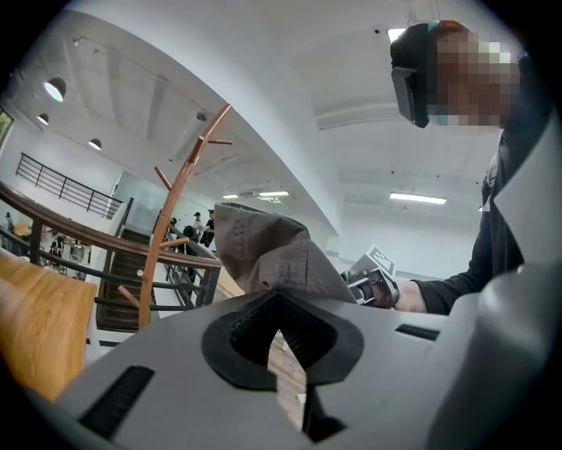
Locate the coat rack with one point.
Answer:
[163, 226]

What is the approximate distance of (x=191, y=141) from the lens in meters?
2.61

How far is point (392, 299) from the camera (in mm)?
171

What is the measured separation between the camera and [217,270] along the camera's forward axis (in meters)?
0.80

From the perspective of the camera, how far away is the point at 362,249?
3777 mm

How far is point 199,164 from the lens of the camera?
3.75 metres

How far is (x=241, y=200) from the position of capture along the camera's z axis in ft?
14.93

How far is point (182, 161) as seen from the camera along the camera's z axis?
3357 millimetres
